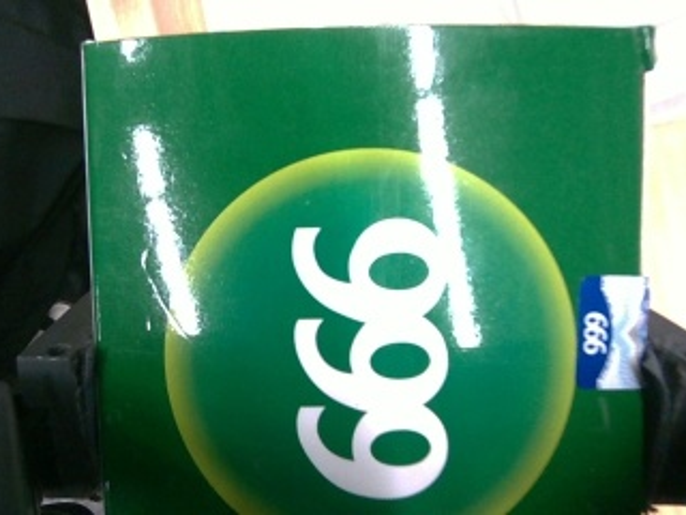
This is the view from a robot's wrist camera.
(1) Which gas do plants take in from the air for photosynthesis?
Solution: Carbon dioxide
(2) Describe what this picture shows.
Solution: A glossy green box with large white digits inside a circle is seen up close between dark gripper parts, with a small blue and silver sticker on its right side.
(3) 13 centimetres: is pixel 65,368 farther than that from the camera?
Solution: No.
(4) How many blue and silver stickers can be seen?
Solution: Just one
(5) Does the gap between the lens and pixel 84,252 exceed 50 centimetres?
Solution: No.
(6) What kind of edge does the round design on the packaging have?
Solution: It has a glowing yellow-green edge that fades inward.
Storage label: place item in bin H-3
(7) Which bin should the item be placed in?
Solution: Bin H-3
